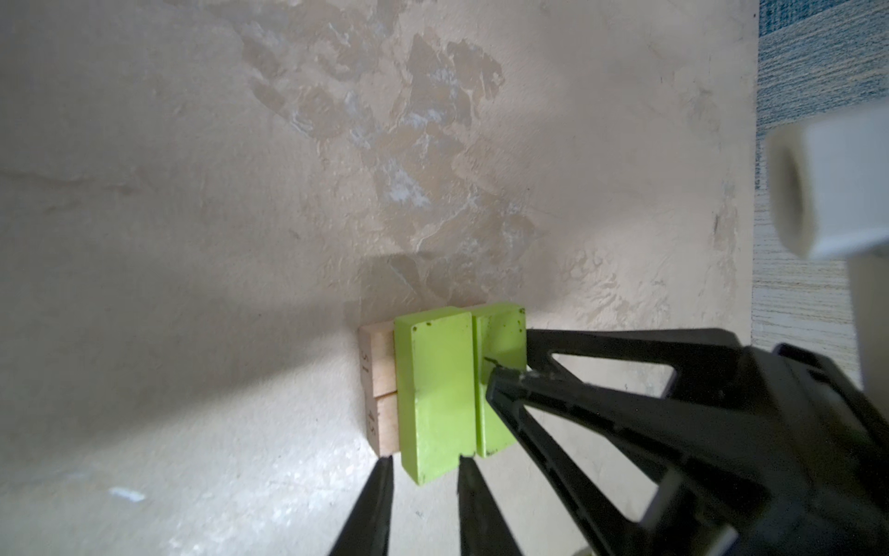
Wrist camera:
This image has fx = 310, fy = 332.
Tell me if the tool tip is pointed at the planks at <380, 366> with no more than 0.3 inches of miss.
no
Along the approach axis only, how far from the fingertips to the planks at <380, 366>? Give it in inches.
The axial distance from the jaws to the planks at <380, 366> is 1.4 inches.
